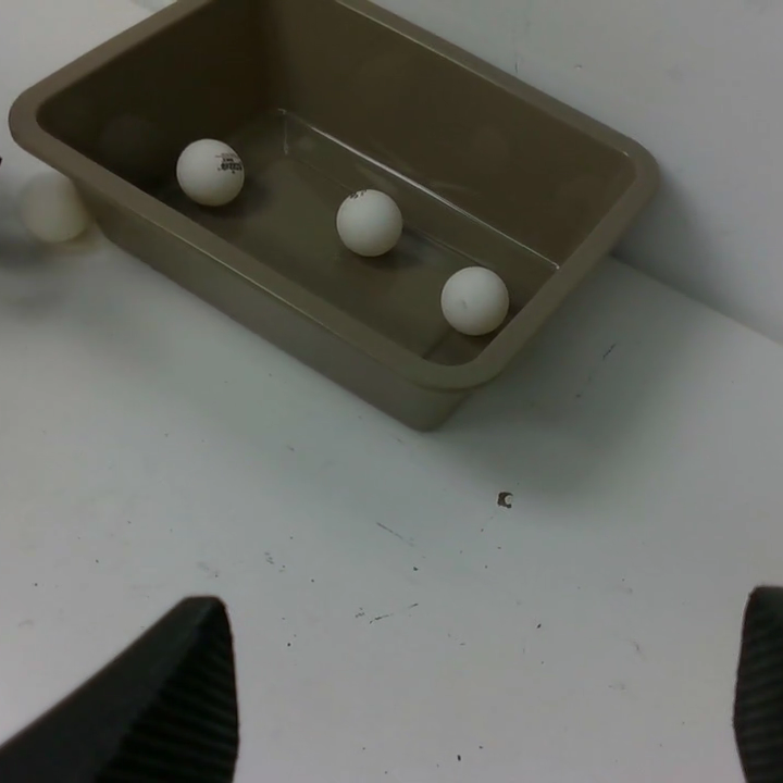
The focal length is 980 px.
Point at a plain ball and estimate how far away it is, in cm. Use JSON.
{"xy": [211, 177], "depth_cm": 58.8}
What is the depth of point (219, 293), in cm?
55.2
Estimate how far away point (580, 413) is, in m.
0.572
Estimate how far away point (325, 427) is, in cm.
54.4
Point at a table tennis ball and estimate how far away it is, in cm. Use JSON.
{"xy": [371, 215], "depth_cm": 58.6}
